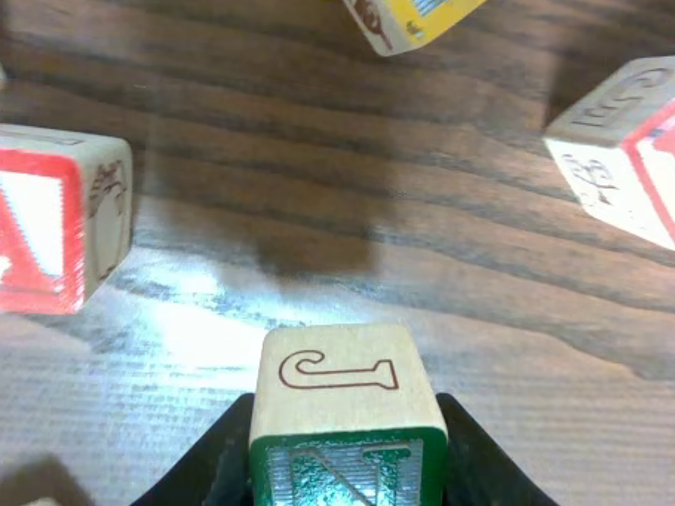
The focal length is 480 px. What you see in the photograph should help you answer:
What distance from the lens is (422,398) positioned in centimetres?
7.7

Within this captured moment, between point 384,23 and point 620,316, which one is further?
point 620,316

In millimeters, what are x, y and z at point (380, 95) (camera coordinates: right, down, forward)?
(10, -37, 114)

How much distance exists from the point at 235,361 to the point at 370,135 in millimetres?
70

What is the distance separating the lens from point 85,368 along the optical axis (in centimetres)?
12.9

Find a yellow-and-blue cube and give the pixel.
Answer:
(417, 11)

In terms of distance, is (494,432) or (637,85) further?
(494,432)

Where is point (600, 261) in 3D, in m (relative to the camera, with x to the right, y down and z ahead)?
(0.075, 0.003, 0.136)

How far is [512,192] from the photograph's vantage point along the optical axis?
0.126 metres

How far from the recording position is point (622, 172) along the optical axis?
3.90 inches

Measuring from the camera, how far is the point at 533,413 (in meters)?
0.151

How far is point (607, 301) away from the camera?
0.462ft

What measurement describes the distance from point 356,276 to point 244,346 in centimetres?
3.6

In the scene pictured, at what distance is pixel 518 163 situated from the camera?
0.124m

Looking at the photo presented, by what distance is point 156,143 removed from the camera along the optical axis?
0.368ft

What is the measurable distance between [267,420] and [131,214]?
68 mm

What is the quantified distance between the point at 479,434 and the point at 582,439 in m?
0.106

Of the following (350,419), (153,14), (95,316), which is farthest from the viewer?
(95,316)
